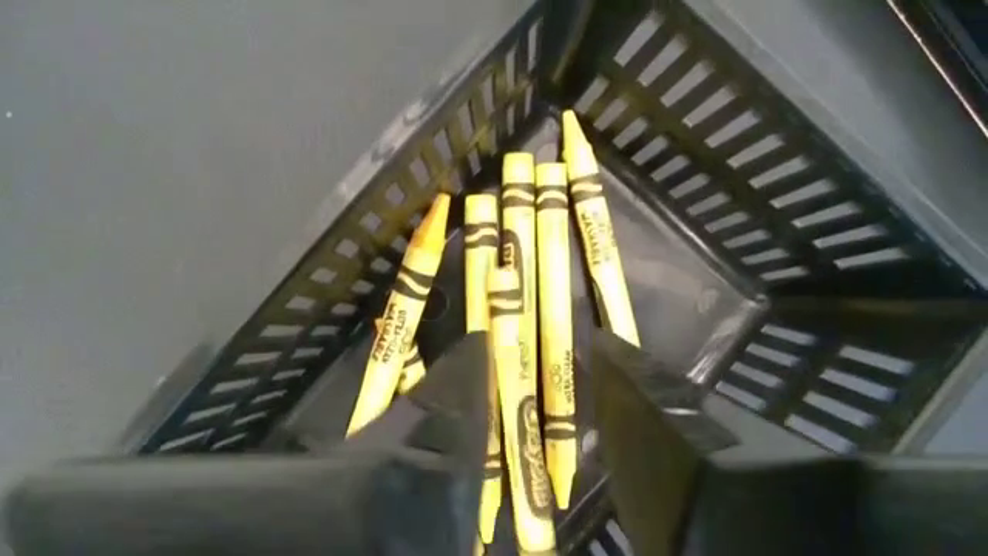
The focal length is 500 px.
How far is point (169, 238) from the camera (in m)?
0.134
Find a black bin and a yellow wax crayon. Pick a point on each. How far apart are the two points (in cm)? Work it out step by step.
Black bin: at (811, 309), depth ≈ 13.1 cm
Yellow wax crayon: at (550, 172), depth ≈ 12.9 cm
Difference in the image plane ≈ 7.8 cm
Depth difference = 13.1 - 12.9 = 0.2 cm
Total distance = √(difference in the image plane² + depth difference²) = √(7.8² + 0.2²) = 7.8 cm
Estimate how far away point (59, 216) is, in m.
0.131
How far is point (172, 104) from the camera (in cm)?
13.4
